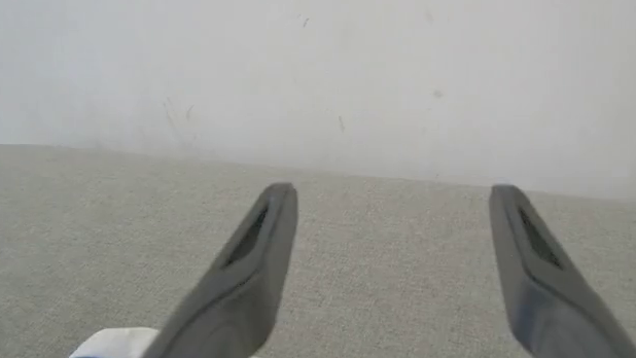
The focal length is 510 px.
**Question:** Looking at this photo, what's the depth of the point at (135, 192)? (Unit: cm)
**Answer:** 51.9

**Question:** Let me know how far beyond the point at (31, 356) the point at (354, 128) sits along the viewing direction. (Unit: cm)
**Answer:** 29.0

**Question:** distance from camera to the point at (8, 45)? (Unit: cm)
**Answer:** 82.2

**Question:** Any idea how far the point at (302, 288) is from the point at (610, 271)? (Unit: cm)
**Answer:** 21.2

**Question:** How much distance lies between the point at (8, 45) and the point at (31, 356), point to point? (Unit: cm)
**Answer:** 64.2

